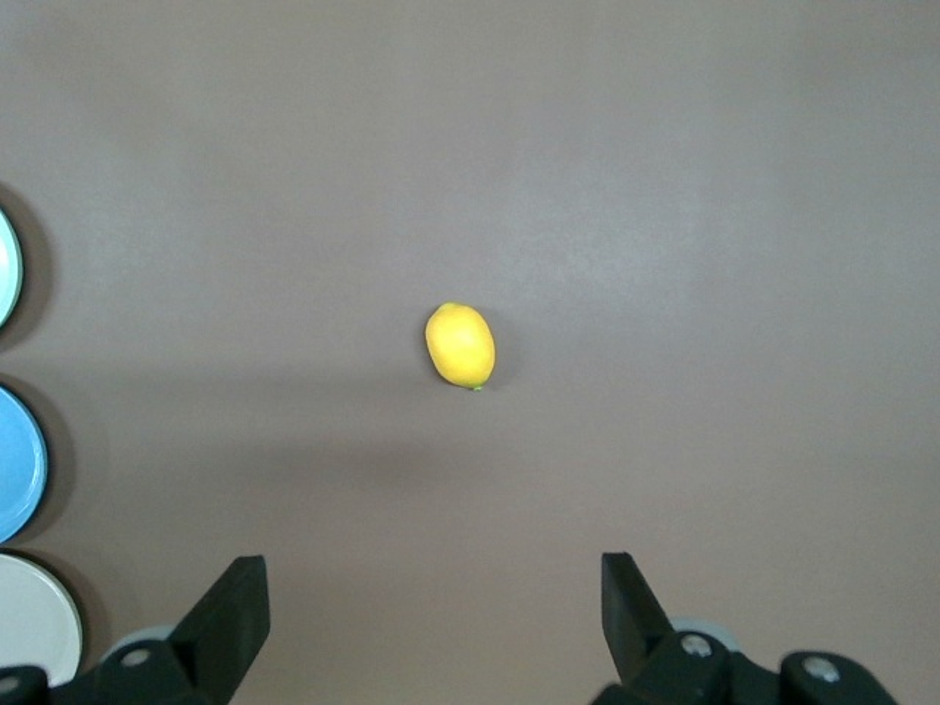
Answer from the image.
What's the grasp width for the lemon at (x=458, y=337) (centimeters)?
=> 6.5 cm
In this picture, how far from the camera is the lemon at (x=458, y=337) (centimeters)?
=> 54.7 cm
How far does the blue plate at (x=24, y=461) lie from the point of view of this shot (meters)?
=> 0.596 m
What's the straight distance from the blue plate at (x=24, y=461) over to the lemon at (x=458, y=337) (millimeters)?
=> 482 mm
